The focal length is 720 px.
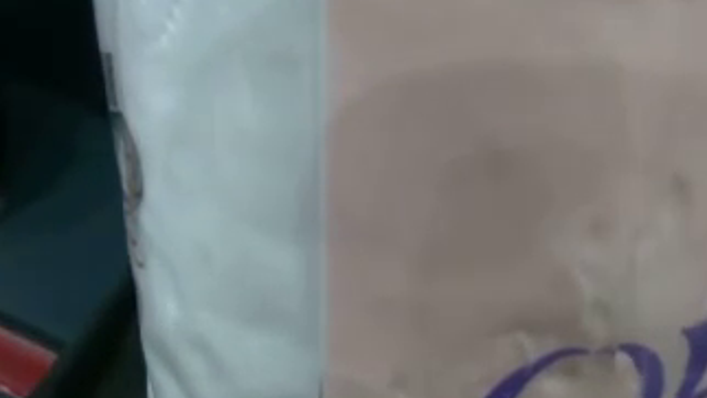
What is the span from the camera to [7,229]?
0.408 meters

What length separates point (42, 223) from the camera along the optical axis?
1.344ft

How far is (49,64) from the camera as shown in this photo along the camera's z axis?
0.464 meters

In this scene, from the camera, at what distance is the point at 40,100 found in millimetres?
452

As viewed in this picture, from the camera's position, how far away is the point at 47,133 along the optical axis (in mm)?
440
